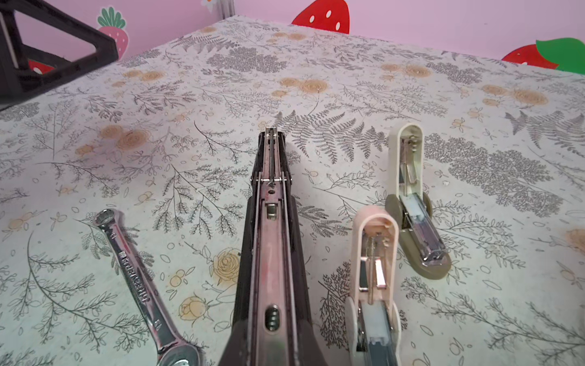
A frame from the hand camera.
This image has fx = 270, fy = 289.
Query: For this image, determine the depth of the silver wrench at (141, 283). Answer in a sentence.
Result: Seen from the camera, the silver wrench at (141, 283) lies at a depth of 19.3 cm.
Query: Which one is closer up, the point at (314, 347) or the tiny pink stapler at (374, 283)? Answer in a sentence.
Result: Of the point at (314, 347) and the tiny pink stapler at (374, 283), the lower depth value goes to the point at (314, 347).
Query: Tell me the distance from the camera to the point at (443, 41). Answer in a sentence.
Result: From the look of it, the point at (443, 41) is 53.7 cm from the camera.
Query: the point at (467, 157) vs the point at (30, 286), which is further away
Answer in a sentence.
Result: Of the pair the point at (467, 157) and the point at (30, 286), the one farther out is the point at (467, 157).
Query: what depth is the point at (81, 352) at
Answer in a sentence.
Result: The depth of the point at (81, 352) is 16.8 cm.
Query: What distance separates the point at (314, 347) from the tiny pink stapler at (374, 283)? Answer in a sentence.
Result: The segment joining the point at (314, 347) and the tiny pink stapler at (374, 283) has a length of 10.7 cm.
Query: Estimate the camera's range to the point at (426, 68). Answer in a sentence.
Result: From the viewpoint of this photo, the point at (426, 68) is 46.4 cm away.
Query: Camera distance of the point at (468, 31)? Answer in a sentence.
Result: Relative to the camera, the point at (468, 31) sits at a depth of 51.3 cm.
